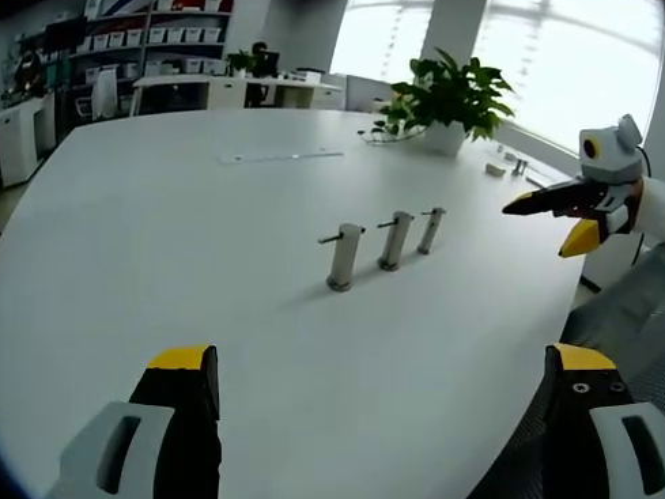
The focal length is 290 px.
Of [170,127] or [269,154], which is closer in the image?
[269,154]

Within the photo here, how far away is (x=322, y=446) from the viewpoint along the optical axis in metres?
0.155

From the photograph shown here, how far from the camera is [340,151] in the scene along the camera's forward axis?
0.683 meters

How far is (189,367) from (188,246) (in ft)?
0.790

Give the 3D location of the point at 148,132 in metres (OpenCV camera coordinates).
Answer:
(-0.518, -0.298, 0.625)

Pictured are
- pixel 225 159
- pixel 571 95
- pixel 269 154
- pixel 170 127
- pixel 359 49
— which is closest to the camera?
pixel 225 159

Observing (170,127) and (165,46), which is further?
(165,46)

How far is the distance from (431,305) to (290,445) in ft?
0.640

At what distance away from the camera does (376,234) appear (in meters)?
0.378

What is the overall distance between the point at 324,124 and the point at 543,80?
2107 mm

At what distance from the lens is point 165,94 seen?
3.178 m

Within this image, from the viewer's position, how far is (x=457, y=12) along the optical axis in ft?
6.434

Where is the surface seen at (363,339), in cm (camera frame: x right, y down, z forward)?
(2.5, 7.6, 23.5)

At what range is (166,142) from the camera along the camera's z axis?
1.876 ft

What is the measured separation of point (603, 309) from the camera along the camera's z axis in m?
0.227

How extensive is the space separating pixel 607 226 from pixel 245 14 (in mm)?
5893

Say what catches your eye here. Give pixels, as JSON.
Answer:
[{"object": "windows", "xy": [563, 42]}]

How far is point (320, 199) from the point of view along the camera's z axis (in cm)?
44.2
